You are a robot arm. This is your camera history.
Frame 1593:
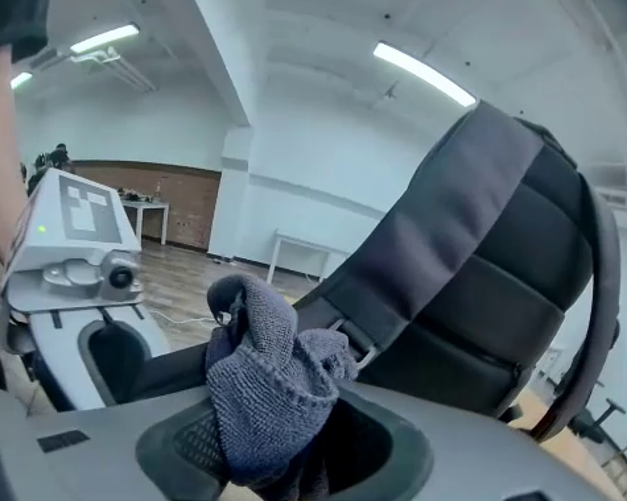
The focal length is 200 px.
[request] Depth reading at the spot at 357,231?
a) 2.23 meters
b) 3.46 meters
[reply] b
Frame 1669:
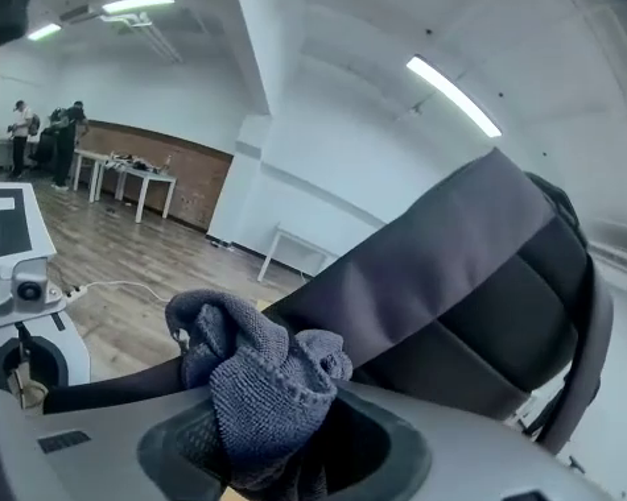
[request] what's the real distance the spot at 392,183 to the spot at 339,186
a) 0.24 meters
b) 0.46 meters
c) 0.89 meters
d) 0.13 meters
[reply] c
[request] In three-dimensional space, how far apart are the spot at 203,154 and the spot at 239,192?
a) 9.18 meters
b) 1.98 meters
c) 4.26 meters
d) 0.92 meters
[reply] d
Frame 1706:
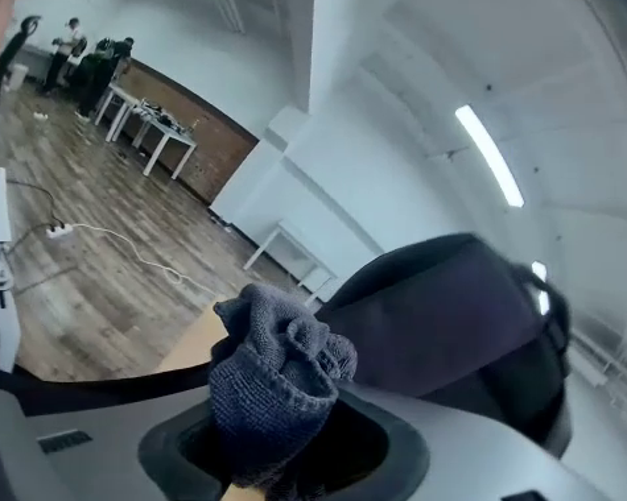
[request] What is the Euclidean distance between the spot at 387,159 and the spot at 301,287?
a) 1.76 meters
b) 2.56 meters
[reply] b
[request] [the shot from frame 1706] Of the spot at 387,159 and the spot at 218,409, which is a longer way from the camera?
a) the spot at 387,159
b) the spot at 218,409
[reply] a
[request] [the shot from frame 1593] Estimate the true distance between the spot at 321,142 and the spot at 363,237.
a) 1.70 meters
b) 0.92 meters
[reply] a
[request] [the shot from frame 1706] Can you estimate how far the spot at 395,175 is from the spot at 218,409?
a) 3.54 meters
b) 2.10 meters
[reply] a
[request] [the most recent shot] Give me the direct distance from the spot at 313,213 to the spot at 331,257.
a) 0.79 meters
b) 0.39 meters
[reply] a
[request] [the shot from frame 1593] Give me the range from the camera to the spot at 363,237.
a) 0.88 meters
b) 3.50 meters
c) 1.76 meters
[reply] b
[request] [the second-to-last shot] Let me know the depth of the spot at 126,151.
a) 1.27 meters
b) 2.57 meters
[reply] b
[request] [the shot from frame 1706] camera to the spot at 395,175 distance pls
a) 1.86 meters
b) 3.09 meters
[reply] b
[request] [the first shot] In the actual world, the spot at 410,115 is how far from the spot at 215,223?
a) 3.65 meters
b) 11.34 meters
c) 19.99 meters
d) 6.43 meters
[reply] a
